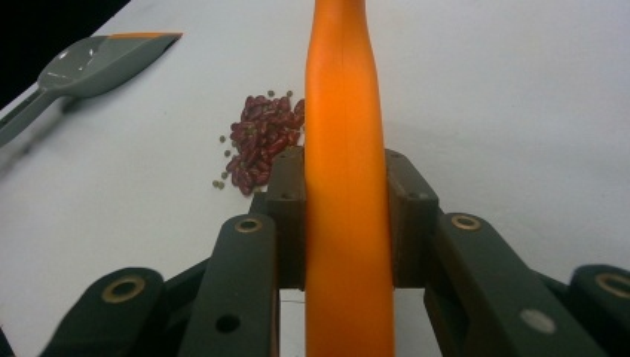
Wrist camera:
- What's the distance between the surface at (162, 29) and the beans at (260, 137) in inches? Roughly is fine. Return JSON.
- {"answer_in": 13}
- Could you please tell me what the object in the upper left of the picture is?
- It looks like a grey scoop or spoon with an orange edge.
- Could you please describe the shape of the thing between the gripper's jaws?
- It is long and narrow, with smooth sides that taper towards the top.
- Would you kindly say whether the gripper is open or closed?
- The gripper is closed around something it is holding.
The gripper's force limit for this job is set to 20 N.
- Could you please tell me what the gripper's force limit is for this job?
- The gripper's force limit is 20 N.
